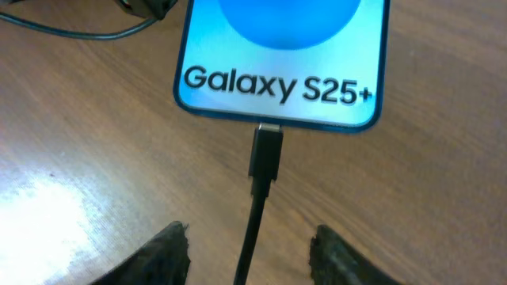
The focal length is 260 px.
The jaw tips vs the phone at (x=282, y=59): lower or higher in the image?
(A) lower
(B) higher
A
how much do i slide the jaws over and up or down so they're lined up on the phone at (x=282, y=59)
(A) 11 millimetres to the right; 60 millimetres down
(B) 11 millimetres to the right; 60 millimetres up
B
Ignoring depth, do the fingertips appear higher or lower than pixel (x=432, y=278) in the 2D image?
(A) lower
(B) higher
B
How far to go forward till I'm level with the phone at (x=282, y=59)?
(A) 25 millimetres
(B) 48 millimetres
A
